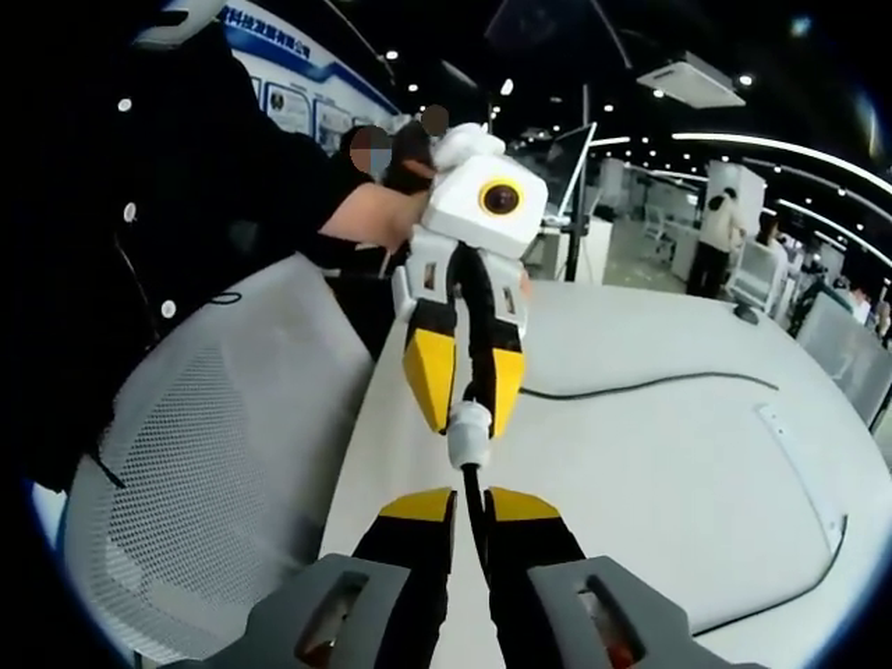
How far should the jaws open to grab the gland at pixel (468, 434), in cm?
Best guess: 1.9 cm.
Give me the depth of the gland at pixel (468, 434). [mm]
I'd say 128 mm.
